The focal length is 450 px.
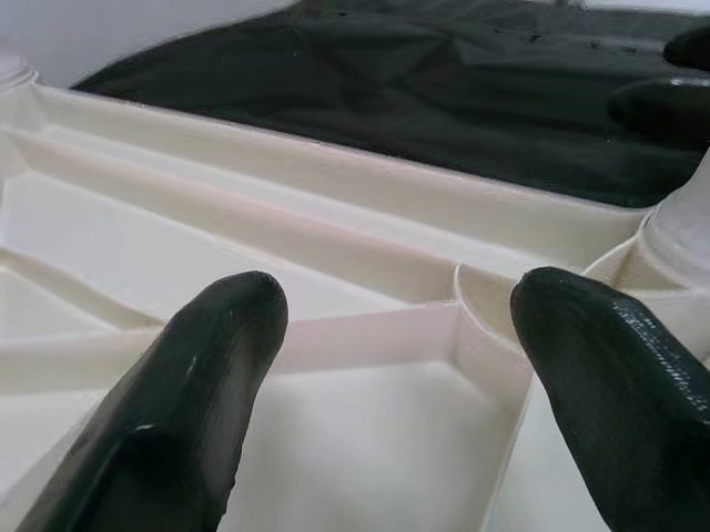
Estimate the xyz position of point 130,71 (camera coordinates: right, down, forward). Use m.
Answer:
(-0.200, -0.169, 0.388)

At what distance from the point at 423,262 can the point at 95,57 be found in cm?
35.3

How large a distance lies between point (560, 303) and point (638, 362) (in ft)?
0.065

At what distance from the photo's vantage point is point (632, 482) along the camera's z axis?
64mm

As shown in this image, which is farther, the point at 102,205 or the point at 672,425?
the point at 102,205

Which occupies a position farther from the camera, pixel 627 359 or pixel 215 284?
pixel 215 284

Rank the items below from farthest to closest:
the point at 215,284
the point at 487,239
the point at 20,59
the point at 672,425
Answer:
the point at 20,59 > the point at 487,239 > the point at 215,284 > the point at 672,425

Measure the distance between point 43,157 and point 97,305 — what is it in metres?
0.146

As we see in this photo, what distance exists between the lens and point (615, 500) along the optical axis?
0.222ft

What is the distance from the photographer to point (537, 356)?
88 millimetres

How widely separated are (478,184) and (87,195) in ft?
0.691

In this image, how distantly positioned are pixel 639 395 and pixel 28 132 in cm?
34.6

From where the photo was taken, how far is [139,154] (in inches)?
10.70

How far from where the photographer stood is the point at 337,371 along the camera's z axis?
147mm

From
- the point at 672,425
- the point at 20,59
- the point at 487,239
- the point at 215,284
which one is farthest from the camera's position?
the point at 20,59

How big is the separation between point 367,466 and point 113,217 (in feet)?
0.599

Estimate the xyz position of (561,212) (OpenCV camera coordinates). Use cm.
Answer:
(7.2, -1.9, 16.0)

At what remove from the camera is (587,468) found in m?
0.074

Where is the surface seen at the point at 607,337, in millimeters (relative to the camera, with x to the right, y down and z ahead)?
(37, 11, 68)

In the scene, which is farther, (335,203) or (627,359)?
(335,203)

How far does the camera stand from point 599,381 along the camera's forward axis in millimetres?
69

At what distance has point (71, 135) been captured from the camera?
0.296 meters

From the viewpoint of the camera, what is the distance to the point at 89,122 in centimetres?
29.4
